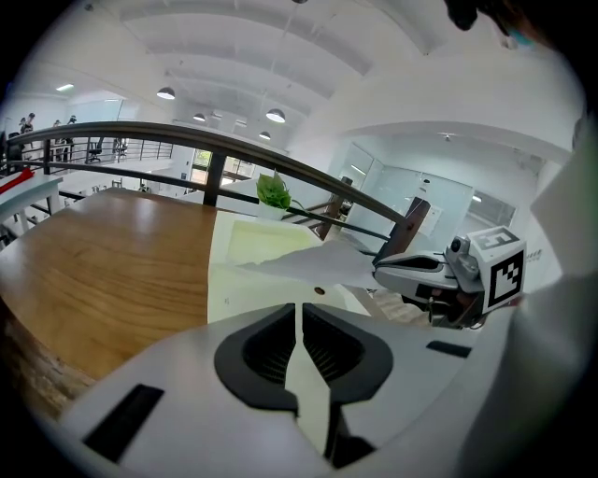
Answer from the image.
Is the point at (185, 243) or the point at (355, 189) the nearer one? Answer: The point at (185, 243), by the look of it.
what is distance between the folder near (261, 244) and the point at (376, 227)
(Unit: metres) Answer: About 3.430 metres, straight-line.
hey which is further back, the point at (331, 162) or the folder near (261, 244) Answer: That would be the point at (331, 162).
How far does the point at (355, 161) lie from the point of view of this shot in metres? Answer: It's roughly 3.203 metres from the lens.
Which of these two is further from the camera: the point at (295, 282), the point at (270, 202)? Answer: Farther: the point at (270, 202)
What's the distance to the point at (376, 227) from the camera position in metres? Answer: Approximately 3.180 metres.
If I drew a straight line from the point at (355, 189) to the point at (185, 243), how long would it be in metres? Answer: roughly 0.810 metres
